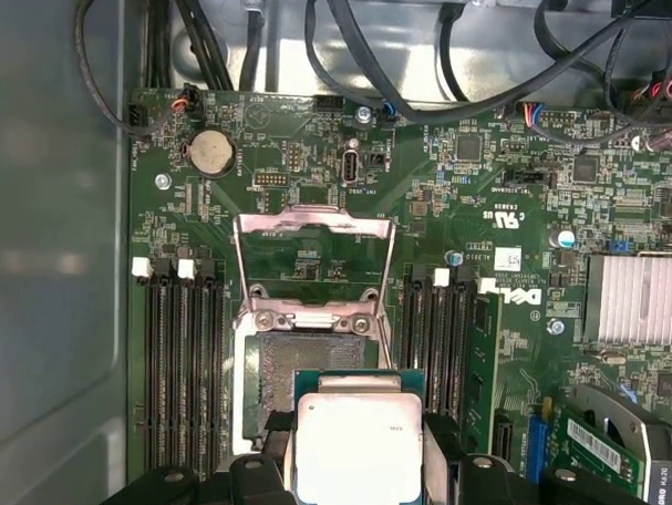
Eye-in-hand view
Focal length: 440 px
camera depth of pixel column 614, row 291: 21.0 centimetres
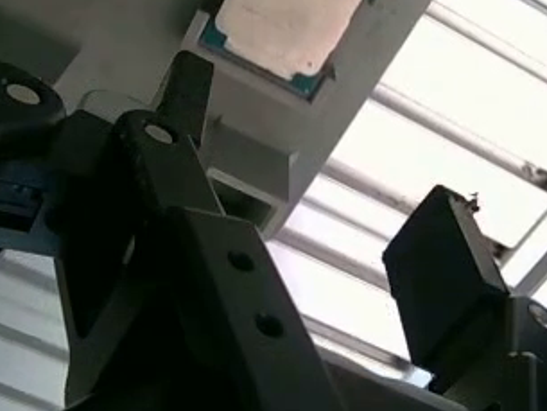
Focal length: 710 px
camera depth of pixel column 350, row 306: 34.3 centimetres
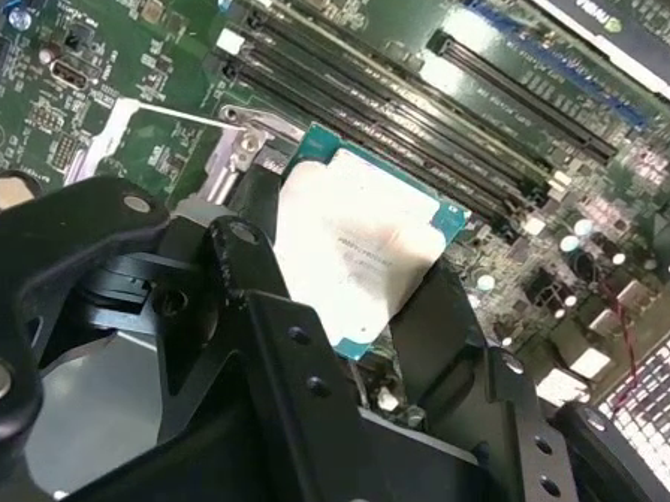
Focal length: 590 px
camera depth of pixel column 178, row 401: 9.9 centimetres
